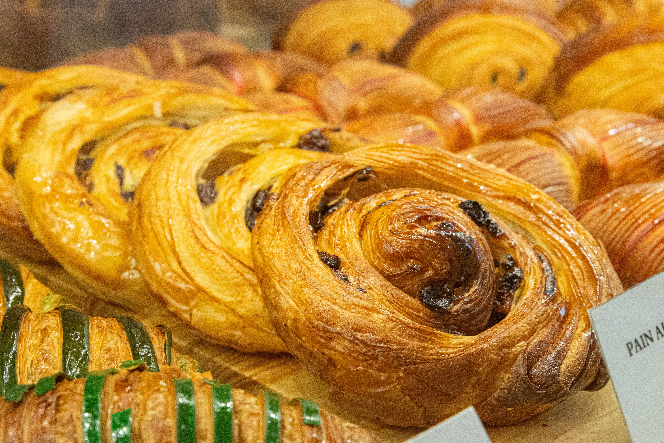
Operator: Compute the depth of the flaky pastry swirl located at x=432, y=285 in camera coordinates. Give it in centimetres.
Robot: Around 29.0 centimetres.
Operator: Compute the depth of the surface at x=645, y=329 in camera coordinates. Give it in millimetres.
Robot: Around 260 millimetres.
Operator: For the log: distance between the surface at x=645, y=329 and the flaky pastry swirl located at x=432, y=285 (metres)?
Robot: Around 0.063 metres.
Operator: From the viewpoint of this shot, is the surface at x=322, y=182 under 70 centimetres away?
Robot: Yes.
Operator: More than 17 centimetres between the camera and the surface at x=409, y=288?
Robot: Yes.
